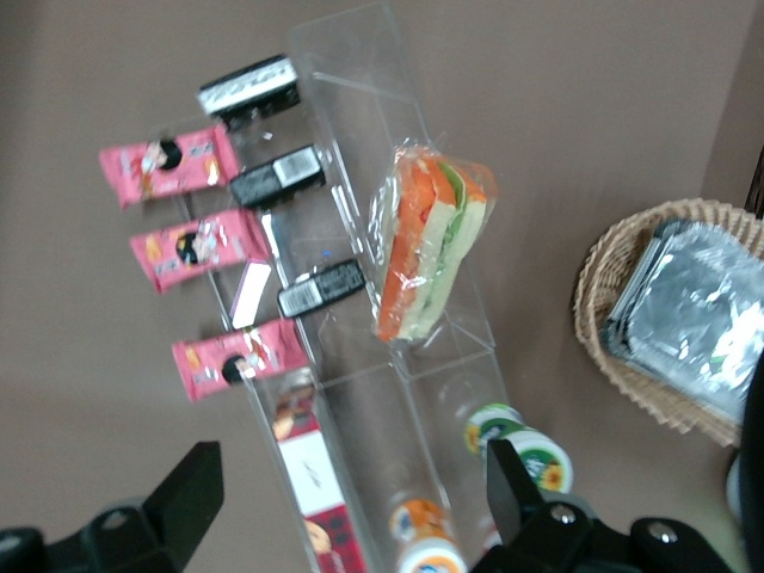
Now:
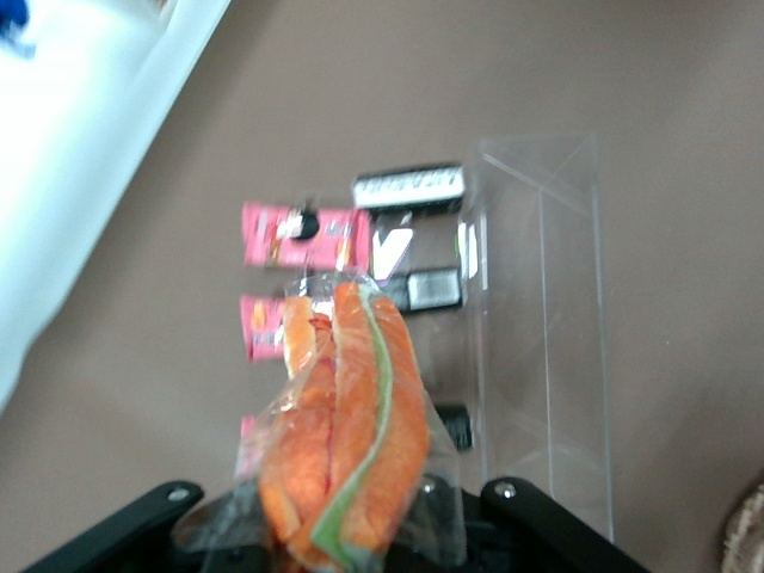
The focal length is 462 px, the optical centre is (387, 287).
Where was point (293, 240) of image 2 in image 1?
[160, 170]
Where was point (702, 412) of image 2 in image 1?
[539, 222]
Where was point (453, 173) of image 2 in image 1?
[282, 64]
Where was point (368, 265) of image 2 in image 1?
[238, 171]
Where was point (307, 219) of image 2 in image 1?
[167, 147]
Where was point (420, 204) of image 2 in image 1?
[262, 97]
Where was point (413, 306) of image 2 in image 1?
[284, 185]
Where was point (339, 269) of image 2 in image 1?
[212, 183]
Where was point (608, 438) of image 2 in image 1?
[478, 264]
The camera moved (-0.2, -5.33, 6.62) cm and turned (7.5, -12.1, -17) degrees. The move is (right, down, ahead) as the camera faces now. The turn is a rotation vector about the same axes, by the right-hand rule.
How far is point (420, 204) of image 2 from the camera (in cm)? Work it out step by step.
Same point in image 1: (262, 97)
Lens distortion: small
Without the rotation = (262, 97) rotated by (-7.5, 12.1, 17) degrees = (412, 155)
Shift in y = 155 - 204 = -49 px
Pixels from centre = 155 - 287 = -132 px
Depth = (focal length * move down - pixels from centre * move ahead) / shift = (462 * (-5.33) - (-132) * 6.62) / (-49) = (-2462.46 - (-873.84)) / (-49) = -1588.62 / (-49) = 32.4 cm
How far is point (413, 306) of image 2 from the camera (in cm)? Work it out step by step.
Same point in image 1: (284, 185)
Lens distortion: small
Without the rotation = (284, 185) rotated by (-7.5, 12.1, 17) degrees = (407, 237)
Shift in y = 237 - 306 = -69 px
Pixels from centre = 237 - 287 = -50 px
Depth = (focal length * move down - pixels from centre * move ahead) / shift = (462 * (-5.33) - (-50) * 6.62) / (-69) = (-2462.46 - (-331)) / (-69) = -2131.46 / (-69) = 30.9 cm
